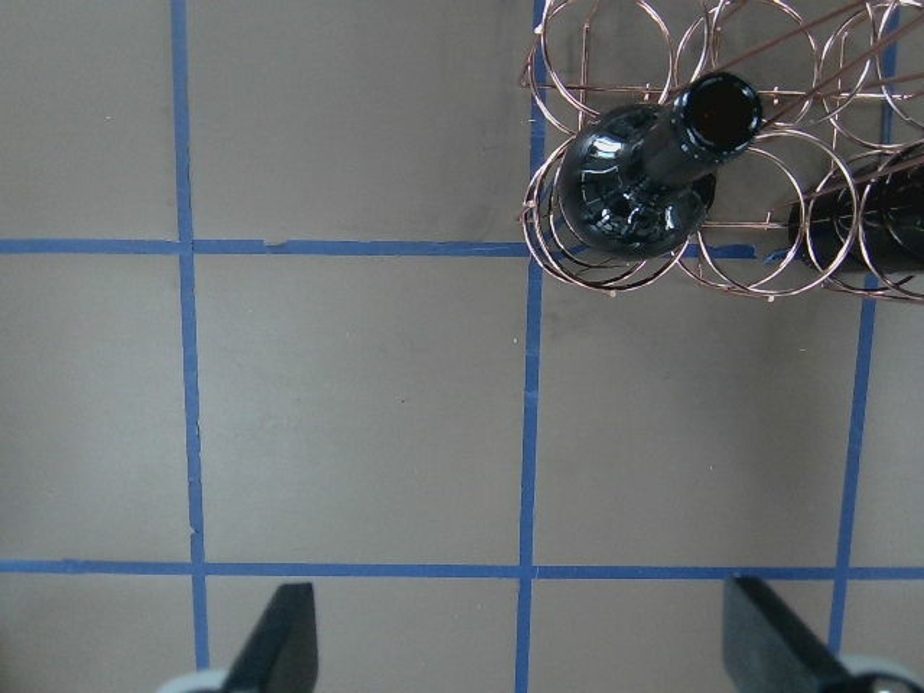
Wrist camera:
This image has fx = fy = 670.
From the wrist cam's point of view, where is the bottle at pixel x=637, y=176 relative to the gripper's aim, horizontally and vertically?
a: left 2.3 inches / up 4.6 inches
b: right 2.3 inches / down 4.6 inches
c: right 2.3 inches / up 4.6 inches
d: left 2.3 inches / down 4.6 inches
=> c
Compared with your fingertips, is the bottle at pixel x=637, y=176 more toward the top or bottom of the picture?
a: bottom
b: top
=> b
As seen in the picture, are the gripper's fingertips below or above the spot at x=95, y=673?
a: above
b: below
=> a
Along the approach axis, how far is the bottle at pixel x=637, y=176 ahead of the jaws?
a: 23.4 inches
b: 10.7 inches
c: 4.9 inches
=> c
